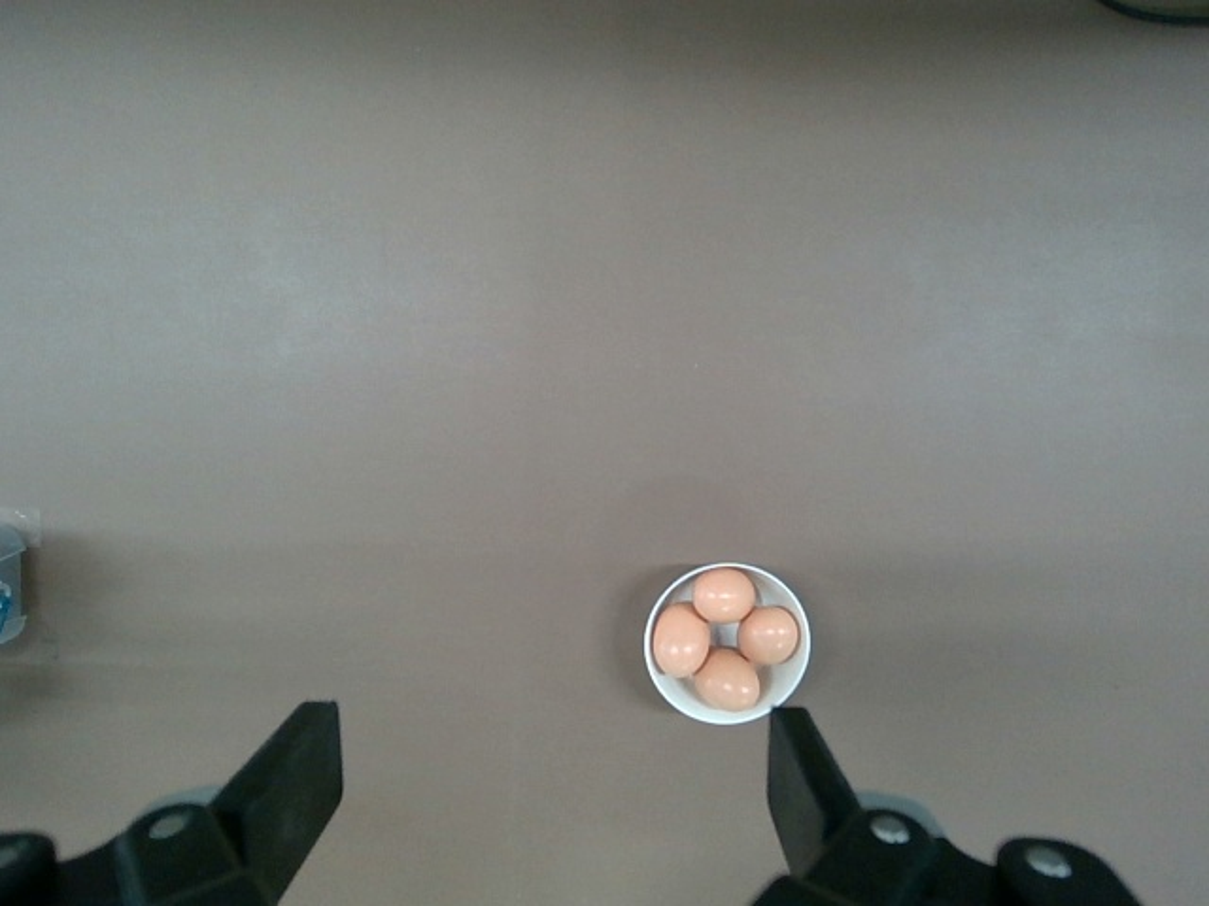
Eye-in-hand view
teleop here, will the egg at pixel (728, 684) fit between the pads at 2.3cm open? nope
